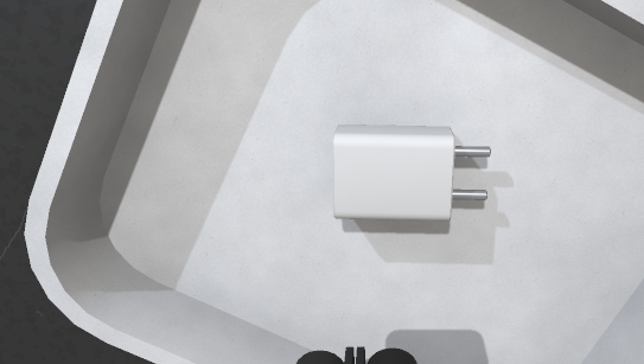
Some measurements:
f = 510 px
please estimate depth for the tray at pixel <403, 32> 20.5 cm
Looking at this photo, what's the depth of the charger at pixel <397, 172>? 20.0 cm
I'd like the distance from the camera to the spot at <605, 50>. 19.5 cm
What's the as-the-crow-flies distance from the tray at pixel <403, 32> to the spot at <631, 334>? 16.8 cm
